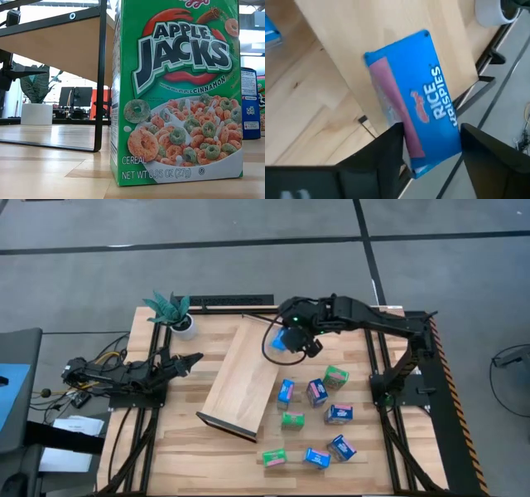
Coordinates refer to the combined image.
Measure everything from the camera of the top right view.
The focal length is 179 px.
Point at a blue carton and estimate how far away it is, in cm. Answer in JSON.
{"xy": [413, 99], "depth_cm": 9.1}
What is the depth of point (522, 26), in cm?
229.1
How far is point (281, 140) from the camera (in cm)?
29.6
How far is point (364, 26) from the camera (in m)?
0.20
